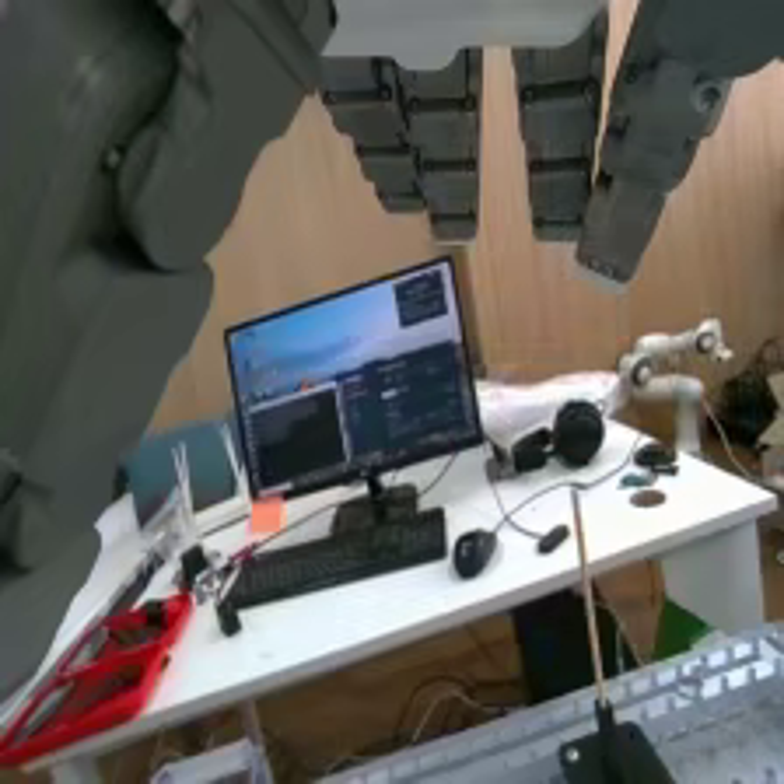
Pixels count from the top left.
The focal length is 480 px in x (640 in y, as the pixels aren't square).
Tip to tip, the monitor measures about 21 inches.
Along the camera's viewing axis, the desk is 31 inches out.
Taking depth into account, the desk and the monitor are 16 inches apart.
